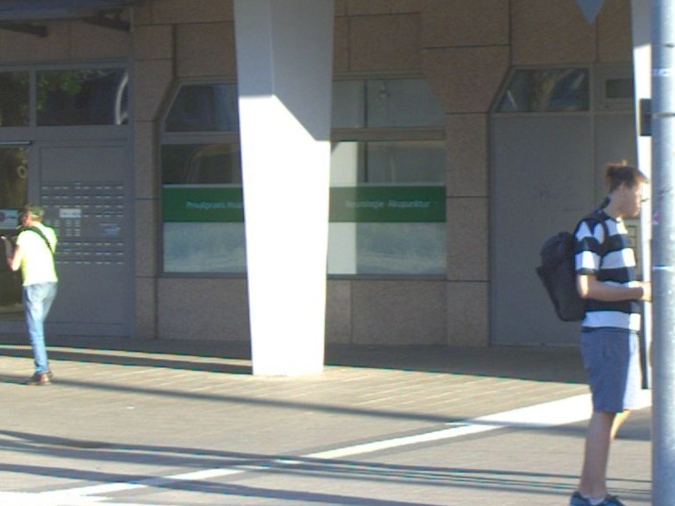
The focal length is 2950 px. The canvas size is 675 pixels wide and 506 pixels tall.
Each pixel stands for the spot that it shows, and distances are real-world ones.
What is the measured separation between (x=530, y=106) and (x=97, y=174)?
5.72 m

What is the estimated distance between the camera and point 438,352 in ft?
101

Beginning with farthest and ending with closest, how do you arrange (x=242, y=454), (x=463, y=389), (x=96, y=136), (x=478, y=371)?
(x=96, y=136)
(x=478, y=371)
(x=463, y=389)
(x=242, y=454)

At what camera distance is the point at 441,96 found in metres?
33.6

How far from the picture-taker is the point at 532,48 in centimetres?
3176

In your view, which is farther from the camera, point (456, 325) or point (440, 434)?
point (456, 325)

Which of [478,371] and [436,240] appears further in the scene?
[436,240]

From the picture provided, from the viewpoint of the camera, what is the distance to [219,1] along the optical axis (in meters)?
33.9

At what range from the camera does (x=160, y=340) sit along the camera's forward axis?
33664 mm

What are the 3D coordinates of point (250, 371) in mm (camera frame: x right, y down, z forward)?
(-842, 1138, 28733)

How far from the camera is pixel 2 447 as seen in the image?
22.2 metres

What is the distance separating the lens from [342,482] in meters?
19.1

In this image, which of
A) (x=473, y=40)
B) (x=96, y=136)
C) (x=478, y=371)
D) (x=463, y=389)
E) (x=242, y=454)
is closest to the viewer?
(x=242, y=454)

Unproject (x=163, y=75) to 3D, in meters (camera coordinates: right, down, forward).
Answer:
(-2.02, -2.05, 34.25)

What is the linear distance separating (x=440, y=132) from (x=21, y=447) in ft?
37.4

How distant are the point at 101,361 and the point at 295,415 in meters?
6.00

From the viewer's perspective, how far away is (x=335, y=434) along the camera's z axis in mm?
22845

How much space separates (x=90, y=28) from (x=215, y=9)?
1918 mm

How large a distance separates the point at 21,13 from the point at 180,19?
72.3 inches

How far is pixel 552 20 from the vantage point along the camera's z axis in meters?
31.7

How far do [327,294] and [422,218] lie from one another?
4.32 metres

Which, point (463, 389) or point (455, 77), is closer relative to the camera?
point (463, 389)

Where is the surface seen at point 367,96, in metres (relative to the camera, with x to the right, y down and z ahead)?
(0.34, -1.80, 34.08)
